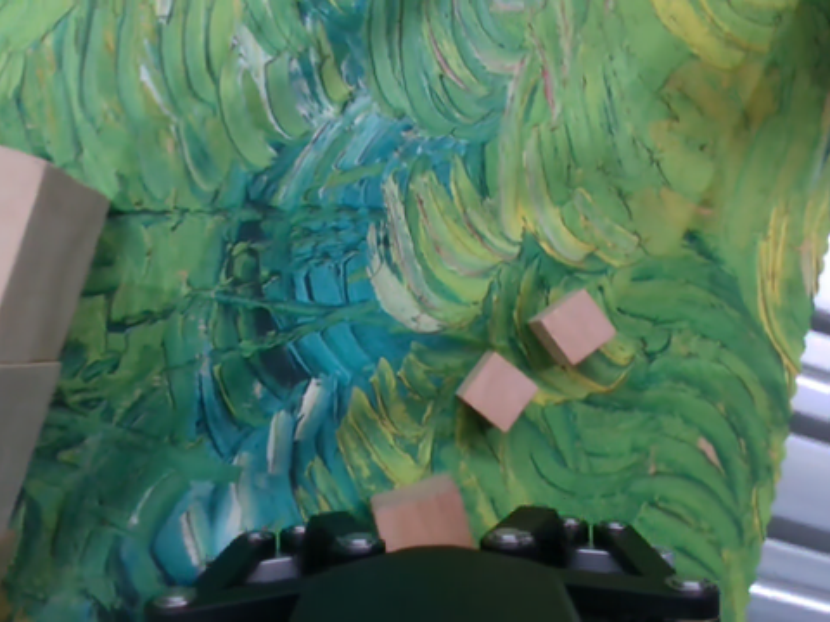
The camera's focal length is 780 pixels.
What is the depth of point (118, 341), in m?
0.275
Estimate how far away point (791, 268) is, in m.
0.306
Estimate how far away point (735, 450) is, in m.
0.300
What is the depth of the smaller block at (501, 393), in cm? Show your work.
Physical span ≈ 2.2 cm
Edges: (473, 371), (522, 409)
Span in the image = √((522 − 473)² + (409 − 371)²) = 62 px
Distance = focal length × physical span ÷ span in the image = 780 × 2.2 ÷ 62 = 27.7 cm
